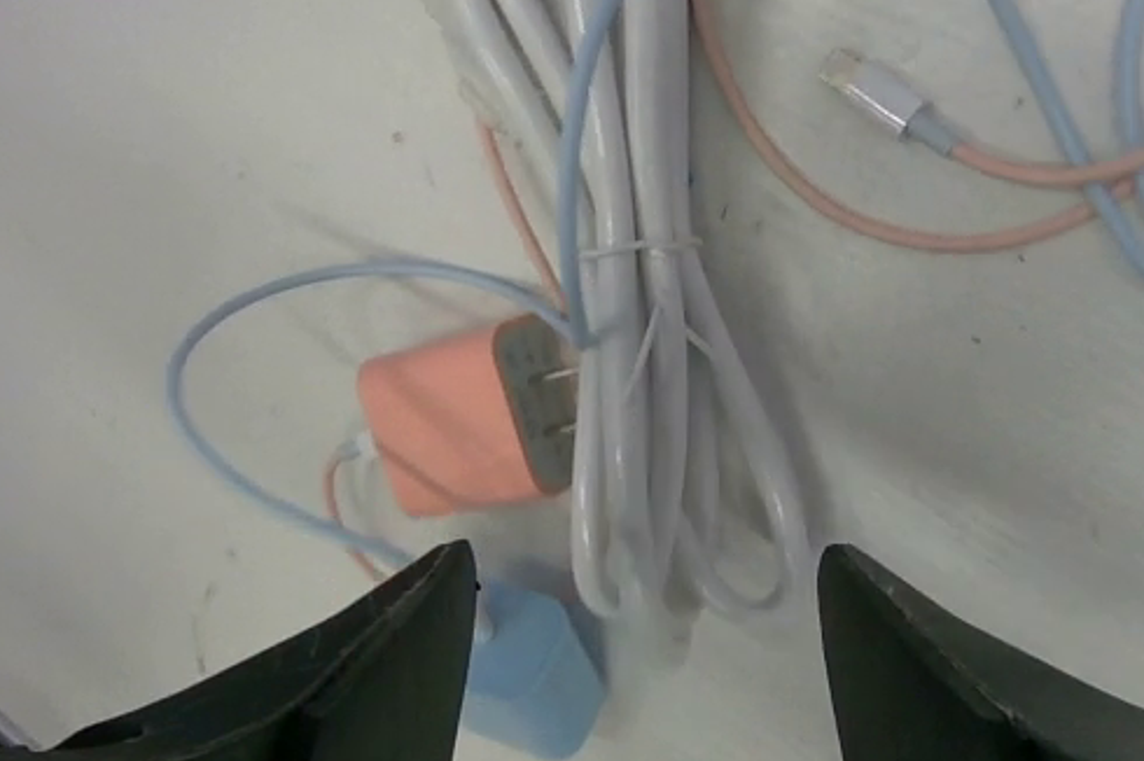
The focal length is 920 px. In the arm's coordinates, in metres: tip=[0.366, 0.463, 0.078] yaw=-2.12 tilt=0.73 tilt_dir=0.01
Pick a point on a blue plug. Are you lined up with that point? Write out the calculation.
Blue plug: at (531, 678)
Going straight down, the gripper lands at: (757, 477)
Offset right in the picture ≈ -0.045 m
Offset up in the picture ≈ -0.047 m
Picture right, in the arm's axes = (cos(yaw), sin(yaw)) = (cos(-2.12), sin(-2.12)) = (-0.522, -0.853)
Picture up, in the arm's axes = (-sin(yaw), cos(yaw)) = (0.853, -0.522)
Move = offset right · picture right + offset up · picture up = -0.045 · (-0.522, -0.853) + (-0.047) · (0.853, -0.522) = (-0.017, 0.063) m
Goal = tip + move = (0.366, 0.463) + (-0.017, 0.063) = (0.349, 0.526) m
Length of the move = √((-0.017)² + 0.063²) = 0.065 m
Lined up (within 0.02 m)? 0.065 ≥ 0.02, so no
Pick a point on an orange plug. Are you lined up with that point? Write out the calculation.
Orange plug: at (461, 430)
Going straight down, the gripper lands at: (757, 477)
Offset right in the picture ≈ -0.065 m
Offset up in the picture ≈ 0.006 m
Picture right, in the arm's axes = (cos(yaw), sin(yaw)) = (cos(-2.12), sin(-2.12)) = (-0.522, -0.853)
Picture up, in the arm's axes = (-sin(yaw), cos(yaw)) = (0.853, -0.522)
Move = offset right · picture right + offset up · picture up = -0.065 · (-0.522, -0.853) + 0.006 · (0.853, -0.522) = (0.039, 0.052) m
Goal = tip + move = (0.366, 0.463) + (0.039, 0.052) = (0.405, 0.515) m
Length of the move = √(0.039² + 0.052²) = 0.065 m
Lined up (within 0.02 m)? 0.065 ≥ 0.02, so no
